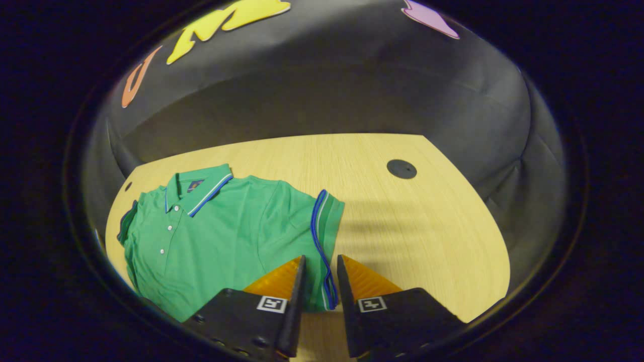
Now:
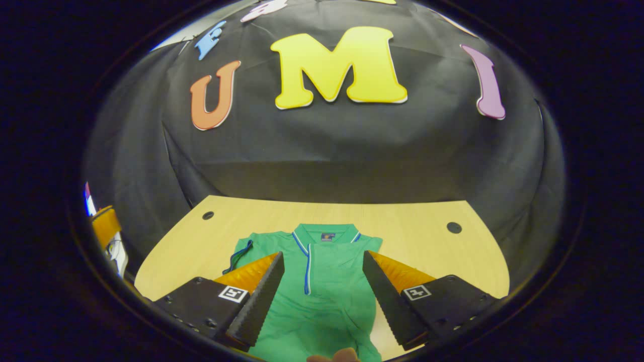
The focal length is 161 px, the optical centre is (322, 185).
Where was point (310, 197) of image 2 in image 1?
[197, 143]
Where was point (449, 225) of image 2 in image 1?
[391, 164]
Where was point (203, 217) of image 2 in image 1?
[125, 189]
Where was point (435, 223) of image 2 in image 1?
[366, 159]
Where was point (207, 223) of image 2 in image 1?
[127, 195]
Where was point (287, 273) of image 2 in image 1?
[149, 235]
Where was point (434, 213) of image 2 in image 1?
[365, 145]
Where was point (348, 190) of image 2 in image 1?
[230, 124]
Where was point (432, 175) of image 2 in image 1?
[348, 85]
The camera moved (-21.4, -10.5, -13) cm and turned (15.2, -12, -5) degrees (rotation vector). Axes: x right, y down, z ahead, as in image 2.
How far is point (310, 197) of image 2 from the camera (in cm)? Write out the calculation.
Same point in image 1: (197, 143)
Lens distortion: too large to triangulate
Depth: about 54.4 cm
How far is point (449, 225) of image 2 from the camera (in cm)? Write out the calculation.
Same point in image 1: (391, 164)
Lens distortion: too large to triangulate
Depth: about 36.7 cm
